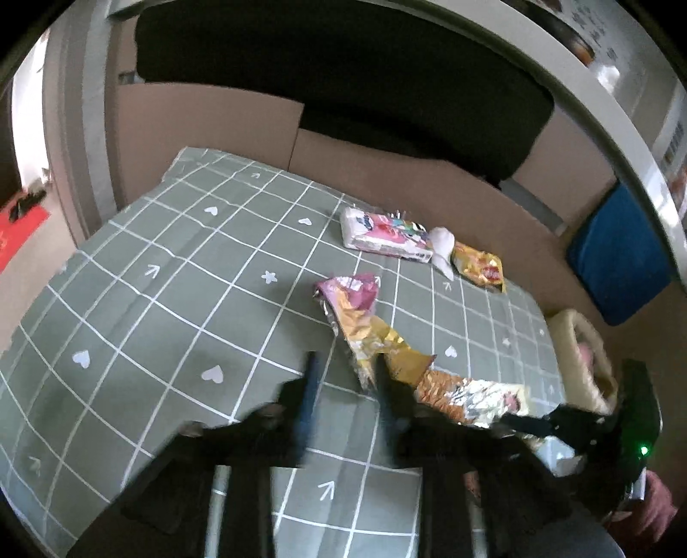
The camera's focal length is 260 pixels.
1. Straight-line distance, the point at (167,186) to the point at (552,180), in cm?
51.7cm
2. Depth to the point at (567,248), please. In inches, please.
12.6in
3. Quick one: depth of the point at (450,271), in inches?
13.0in
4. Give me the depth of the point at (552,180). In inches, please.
10.4in
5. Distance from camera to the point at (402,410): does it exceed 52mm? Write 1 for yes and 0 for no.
1
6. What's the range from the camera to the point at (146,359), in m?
0.139m
